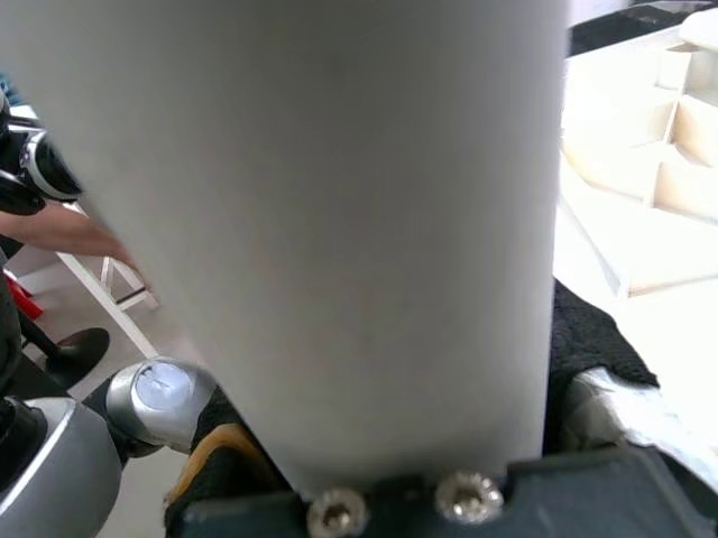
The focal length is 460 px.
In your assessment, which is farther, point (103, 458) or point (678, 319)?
point (103, 458)

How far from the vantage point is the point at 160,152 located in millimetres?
42

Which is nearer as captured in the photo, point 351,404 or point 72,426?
point 351,404

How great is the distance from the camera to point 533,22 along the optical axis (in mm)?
41

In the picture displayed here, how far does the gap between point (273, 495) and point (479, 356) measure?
36 millimetres

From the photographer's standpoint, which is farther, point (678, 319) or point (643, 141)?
point (643, 141)

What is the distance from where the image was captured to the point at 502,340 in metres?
0.060

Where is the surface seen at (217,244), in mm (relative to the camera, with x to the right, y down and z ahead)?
(-15, -2, 47)

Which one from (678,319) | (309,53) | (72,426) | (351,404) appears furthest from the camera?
(72,426)

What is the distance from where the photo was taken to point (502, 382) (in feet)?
0.209

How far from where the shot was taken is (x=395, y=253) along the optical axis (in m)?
0.048

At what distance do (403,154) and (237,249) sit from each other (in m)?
0.019

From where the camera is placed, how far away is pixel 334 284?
0.161ft

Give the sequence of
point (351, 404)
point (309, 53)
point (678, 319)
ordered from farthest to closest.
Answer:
point (678, 319) > point (351, 404) > point (309, 53)

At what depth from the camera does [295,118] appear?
3.9 centimetres

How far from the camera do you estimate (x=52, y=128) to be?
0.047 m

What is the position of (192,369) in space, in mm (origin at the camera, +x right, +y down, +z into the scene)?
(-138, 87, 372)

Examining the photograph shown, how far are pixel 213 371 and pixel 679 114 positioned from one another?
450 mm

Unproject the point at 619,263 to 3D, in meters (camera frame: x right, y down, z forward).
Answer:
(0.141, 0.001, 0.251)

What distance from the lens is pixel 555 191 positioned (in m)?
0.055

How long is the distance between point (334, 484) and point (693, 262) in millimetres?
259

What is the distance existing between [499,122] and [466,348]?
0.028 meters
